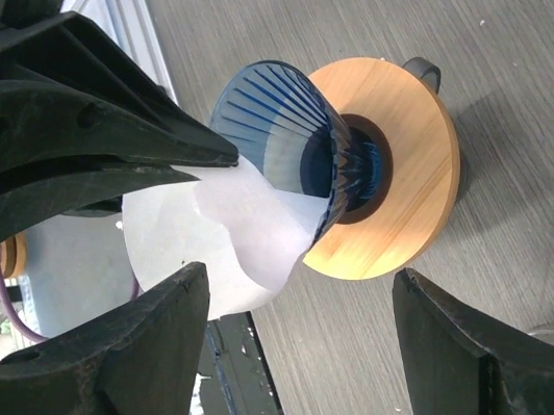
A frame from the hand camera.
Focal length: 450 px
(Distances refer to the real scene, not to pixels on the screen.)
A straight line from the spot at pixel x=20, y=307 to the spot at pixel x=320, y=158 would be 73 cm long.
A straight line from the spot at pixel x=152, y=267 to the spot at pixel x=155, y=160 would be 5 cm long.
A straight line from the spot at pixel x=44, y=147 to the spot at pixel x=463, y=254 would be 26 cm long.
The spot at pixel x=258, y=79 sits 21 cm from the camera.
